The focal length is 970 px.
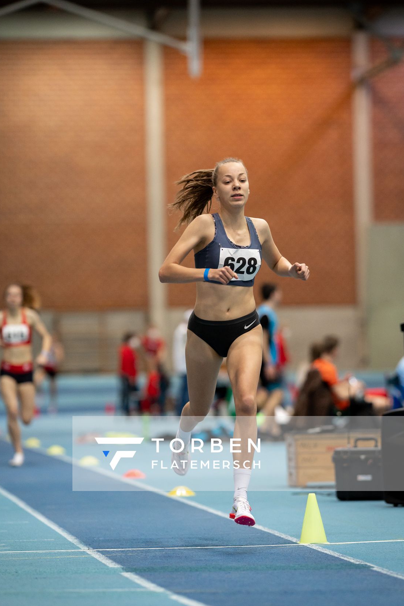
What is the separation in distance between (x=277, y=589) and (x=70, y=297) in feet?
83.5

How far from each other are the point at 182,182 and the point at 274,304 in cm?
678

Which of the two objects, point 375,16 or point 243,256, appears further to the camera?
point 375,16

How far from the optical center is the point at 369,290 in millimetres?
29891

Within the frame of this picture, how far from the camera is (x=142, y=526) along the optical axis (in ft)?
22.1

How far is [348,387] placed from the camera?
1104 cm

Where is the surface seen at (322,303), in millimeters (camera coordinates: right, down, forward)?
(3760, -1, 30207)

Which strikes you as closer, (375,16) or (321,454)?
(321,454)

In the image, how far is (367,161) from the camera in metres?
30.2

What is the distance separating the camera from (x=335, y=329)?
3013 centimetres

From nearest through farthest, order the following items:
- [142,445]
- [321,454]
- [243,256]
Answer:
1. [243,256]
2. [321,454]
3. [142,445]

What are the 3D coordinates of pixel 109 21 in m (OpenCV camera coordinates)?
(-2.43, -7.43, 25.44)

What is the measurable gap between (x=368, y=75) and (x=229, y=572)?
2665 cm

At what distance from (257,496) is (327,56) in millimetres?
24113

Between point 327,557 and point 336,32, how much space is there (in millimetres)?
26849

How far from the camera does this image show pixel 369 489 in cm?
786

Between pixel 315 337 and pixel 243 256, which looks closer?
pixel 243 256

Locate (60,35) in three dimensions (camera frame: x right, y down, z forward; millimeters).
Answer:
(-4282, -8129, 29273)

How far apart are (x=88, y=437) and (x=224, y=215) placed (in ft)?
29.1

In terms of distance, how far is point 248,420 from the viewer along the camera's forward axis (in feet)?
19.3

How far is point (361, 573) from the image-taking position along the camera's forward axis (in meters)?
4.98

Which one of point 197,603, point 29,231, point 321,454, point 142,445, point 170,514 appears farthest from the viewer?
point 29,231

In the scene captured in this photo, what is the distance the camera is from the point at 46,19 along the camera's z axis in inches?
1150
